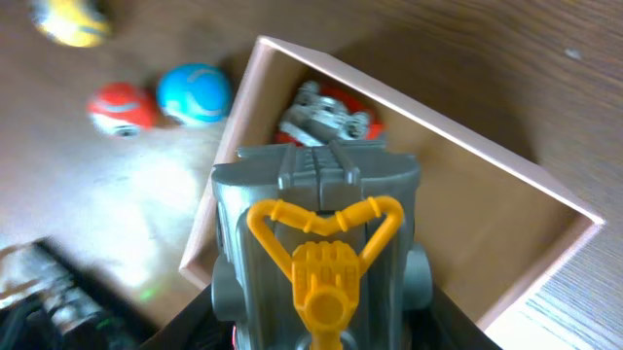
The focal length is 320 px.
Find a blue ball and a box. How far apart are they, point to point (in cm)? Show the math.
Blue ball: pixel (193, 88), depth ~ 26.7 cm
Box: pixel (504, 224), depth ~ 24.1 cm
Gap across the image ~ 27.2 cm
Depth gap = 26.7 - 24.1 = 2.6 cm
Distance = sqrt(gap across the image**2 + depth gap**2) = sqrt(27.2**2 + 2.6**2) = 27.3 cm
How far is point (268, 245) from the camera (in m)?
0.06
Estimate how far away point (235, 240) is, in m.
0.07
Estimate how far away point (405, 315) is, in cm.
7.0
